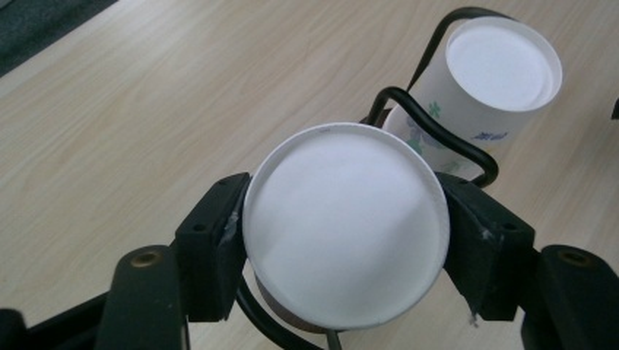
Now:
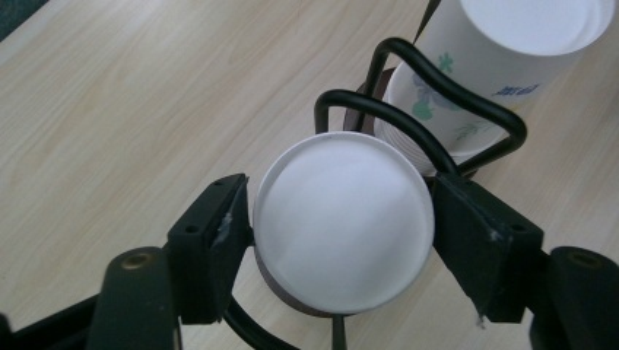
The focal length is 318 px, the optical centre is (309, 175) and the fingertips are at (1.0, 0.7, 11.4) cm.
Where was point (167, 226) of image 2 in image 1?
[174, 227]
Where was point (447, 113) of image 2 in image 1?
[434, 150]
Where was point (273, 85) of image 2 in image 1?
[280, 115]
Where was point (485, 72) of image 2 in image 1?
[465, 119]
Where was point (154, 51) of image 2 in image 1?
[172, 77]
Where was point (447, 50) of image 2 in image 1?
[435, 100]
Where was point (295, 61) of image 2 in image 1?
[301, 96]
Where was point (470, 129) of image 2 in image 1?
[454, 165]
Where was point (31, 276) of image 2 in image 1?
[33, 279]
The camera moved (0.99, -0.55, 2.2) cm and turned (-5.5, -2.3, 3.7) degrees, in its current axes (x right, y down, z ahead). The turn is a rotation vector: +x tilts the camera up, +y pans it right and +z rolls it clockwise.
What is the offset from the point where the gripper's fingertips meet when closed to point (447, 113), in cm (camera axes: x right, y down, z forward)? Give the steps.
Match in image 1: (434, 150)
Lens distortion: small
With the camera's turn undone = (434, 150) rotated by (5.5, 2.3, -3.7) degrees = (448, 110)
Shift in y = 110 - 113 = -3 px, too small to triangulate
Depth ~ 14.8 cm
Right of the camera = (x - centre x) * depth / focal length = (447 - 309) * 14.8 / 318 = 6.4 cm
Down from the camera = (y - centre y) * depth / focal length = (113 - 175) * 14.8 / 318 = -2.9 cm
From the fingertips = (right, down, depth) - fingertips = (6.4, -2.9, 14.8) - (1.0, 0.7, 11.4) = (5.4, -3.6, 3.4) cm
Would closing now pinch that exact spot? no
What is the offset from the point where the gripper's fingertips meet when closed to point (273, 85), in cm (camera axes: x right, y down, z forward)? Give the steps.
Match in image 1: (280, 115)
Lens distortion: small
With the camera's turn undone = (280, 115) rotated by (5.5, 2.3, -3.7) degrees = (287, 85)
Shift in x = 287 - 273 = 14 px
Pixels from centre = 287 - 309 = -22 px
Depth = (focal length * move right - pixels from centre * move ahead) / shift = (318 * 0.99 - (-22) * 2.2) / 14 = (314.82 - (-48.4)) / 14 = 363.22 / 14 = 25.9 cm
Right of the camera = (x - centre x) * depth / focal length = (273 - 309) * 25.9 / 318 = -2.9 cm
Down from the camera = (y - centre y) * depth / focal length = (85 - 175) * 25.9 / 318 = -7.3 cm
From the fingertips = (right, down, depth) - fingertips = (-2.9, -7.3, 25.9) - (1.0, 0.7, 11.4) = (-3.9, -8.0, 14.5) cm
Would closing now pinch that exact spot? no
